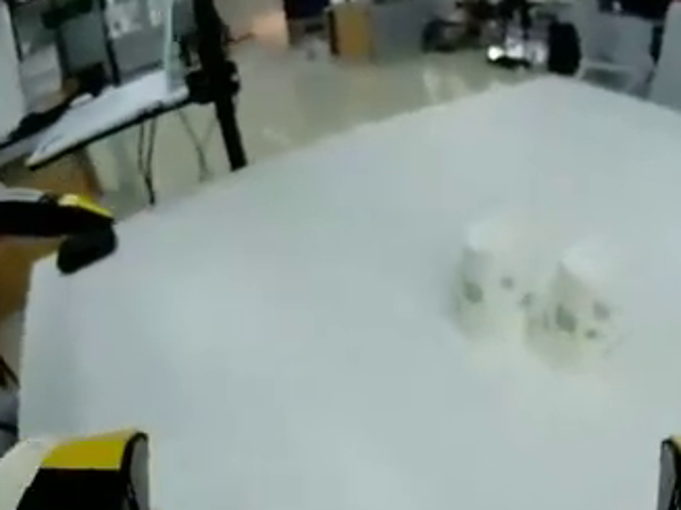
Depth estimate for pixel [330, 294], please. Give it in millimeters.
approximately 411mm
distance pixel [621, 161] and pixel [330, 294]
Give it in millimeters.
approximately 489mm
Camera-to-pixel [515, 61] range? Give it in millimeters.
approximately 4386mm
